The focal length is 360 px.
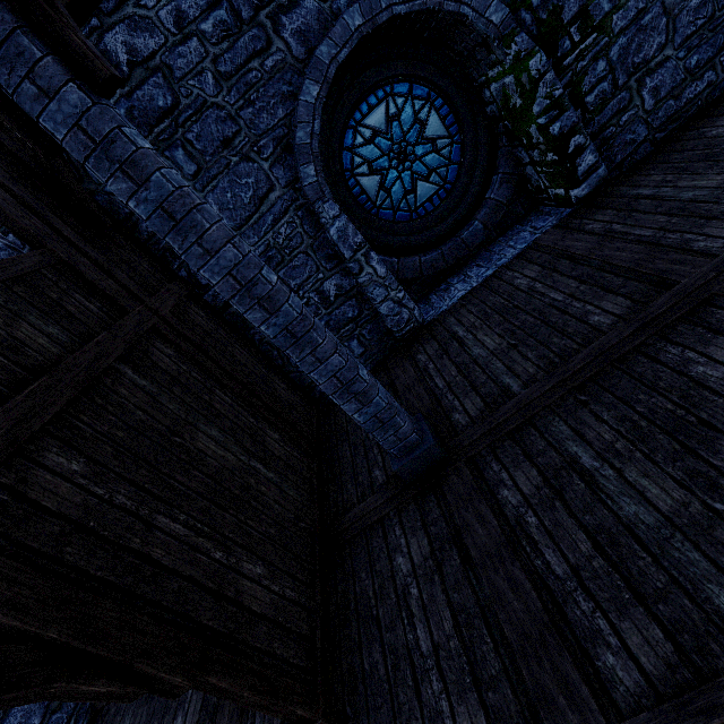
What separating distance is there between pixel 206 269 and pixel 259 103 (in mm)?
3166

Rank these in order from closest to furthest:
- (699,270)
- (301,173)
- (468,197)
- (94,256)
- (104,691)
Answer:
(104,691) → (699,270) → (94,256) → (301,173) → (468,197)

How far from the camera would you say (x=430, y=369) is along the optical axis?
17.3ft

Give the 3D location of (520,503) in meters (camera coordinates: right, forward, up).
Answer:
(1.34, 3.06, -1.20)

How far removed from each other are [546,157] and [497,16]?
1.85 meters

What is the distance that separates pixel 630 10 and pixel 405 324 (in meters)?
4.91

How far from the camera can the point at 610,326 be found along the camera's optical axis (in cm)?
370

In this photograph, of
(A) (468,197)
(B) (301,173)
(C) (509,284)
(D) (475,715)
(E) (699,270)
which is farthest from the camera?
(A) (468,197)

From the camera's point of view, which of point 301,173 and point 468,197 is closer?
point 301,173

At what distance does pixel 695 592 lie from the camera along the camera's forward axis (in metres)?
2.06

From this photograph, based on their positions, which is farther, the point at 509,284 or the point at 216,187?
the point at 509,284

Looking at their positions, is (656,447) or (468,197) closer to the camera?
(656,447)

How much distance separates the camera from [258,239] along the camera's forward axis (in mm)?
5285

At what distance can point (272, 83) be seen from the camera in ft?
14.8

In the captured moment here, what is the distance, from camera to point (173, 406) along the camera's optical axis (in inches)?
138

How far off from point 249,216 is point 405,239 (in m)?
2.78

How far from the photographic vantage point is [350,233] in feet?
17.0

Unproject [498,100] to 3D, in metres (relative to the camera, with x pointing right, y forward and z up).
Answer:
(2.02, 5.37, 3.88)

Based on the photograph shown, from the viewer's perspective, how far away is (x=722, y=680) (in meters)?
1.77

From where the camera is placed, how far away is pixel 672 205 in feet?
14.2

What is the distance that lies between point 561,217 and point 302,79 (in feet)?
14.0

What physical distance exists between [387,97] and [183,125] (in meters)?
3.09

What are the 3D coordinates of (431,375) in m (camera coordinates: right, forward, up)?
(0.99, 5.14, -0.18)
